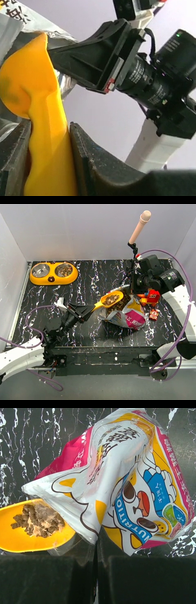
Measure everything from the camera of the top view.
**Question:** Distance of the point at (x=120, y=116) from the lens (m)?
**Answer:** 0.770 m

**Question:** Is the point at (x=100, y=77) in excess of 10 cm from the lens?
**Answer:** Yes

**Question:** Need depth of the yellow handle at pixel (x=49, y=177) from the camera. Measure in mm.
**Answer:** 108 mm

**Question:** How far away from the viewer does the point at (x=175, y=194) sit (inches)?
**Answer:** 1.4 in

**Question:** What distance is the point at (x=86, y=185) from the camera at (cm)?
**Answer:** 8.2 cm

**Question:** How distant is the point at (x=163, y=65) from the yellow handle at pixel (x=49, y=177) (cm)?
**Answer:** 29.8 cm

